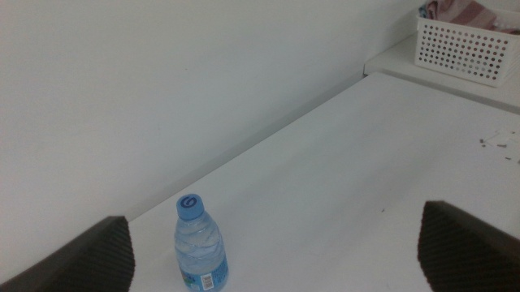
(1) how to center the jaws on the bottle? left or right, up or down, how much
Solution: 8.0 centimeters to the left and 21.4 centimeters down, roughly.
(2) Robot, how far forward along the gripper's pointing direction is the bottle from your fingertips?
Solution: That'd be 28.6 centimeters.
